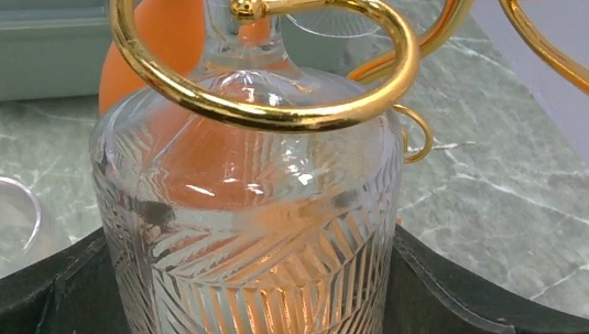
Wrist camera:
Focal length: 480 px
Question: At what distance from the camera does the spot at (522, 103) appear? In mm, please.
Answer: It's 598 mm away.

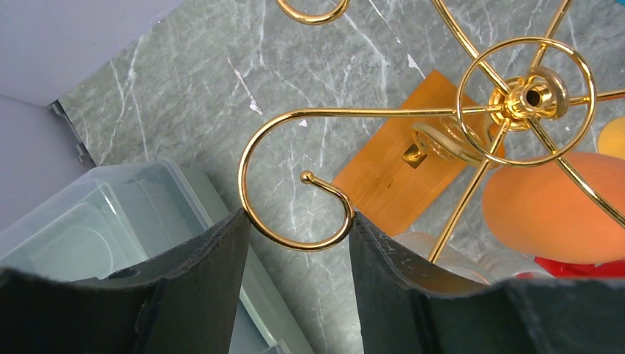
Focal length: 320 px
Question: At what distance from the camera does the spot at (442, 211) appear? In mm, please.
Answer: It's 448 mm away.

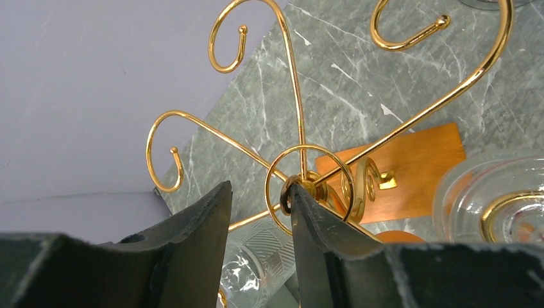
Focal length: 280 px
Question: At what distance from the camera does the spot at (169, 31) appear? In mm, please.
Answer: It's 445 mm away.

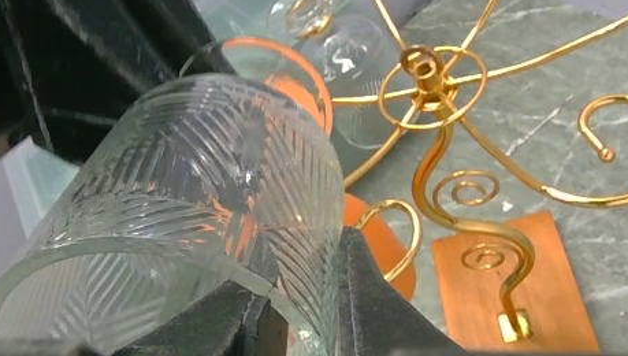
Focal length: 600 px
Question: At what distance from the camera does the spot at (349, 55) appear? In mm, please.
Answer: It's 397 mm away.

